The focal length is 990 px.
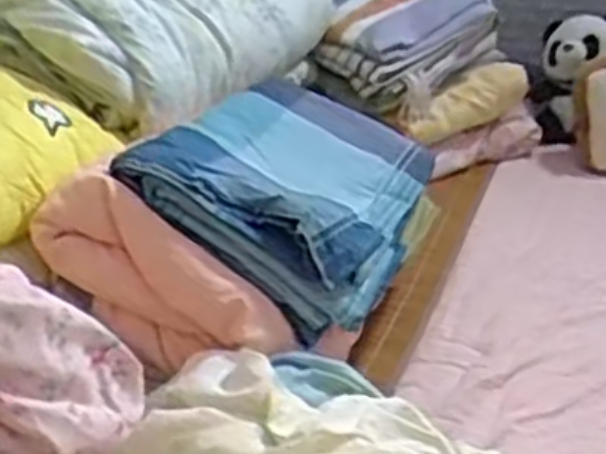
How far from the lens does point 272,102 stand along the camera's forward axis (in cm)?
122.9

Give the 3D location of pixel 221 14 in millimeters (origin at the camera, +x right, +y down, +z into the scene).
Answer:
(-108, -284, 1330)

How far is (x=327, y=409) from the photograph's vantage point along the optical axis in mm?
863

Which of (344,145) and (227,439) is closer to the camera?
(227,439)

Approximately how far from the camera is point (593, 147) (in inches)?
66.72

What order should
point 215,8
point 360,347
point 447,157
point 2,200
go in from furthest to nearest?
1. point 447,157
2. point 215,8
3. point 360,347
4. point 2,200

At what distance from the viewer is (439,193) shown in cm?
153.6

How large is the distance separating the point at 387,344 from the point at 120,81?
1.463ft

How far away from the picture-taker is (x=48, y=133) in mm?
1075

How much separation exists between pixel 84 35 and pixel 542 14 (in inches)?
44.10

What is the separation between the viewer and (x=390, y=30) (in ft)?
5.075

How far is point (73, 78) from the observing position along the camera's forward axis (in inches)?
46.82

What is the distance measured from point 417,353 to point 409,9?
2.019ft

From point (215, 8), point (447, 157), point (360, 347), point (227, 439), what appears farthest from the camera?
point (447, 157)

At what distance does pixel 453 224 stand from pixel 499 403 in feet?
1.165

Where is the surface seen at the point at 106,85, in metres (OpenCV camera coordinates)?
(-0.233, -0.168, 1.188)

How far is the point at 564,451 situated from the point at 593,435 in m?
0.049

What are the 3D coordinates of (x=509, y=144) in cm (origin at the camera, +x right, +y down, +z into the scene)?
(35.7, -14.3, 170.2)

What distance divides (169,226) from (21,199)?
149 millimetres

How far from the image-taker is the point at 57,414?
0.659 metres

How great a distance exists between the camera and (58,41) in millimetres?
1175

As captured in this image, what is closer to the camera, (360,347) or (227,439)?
(227,439)

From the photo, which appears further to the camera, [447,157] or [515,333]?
[447,157]
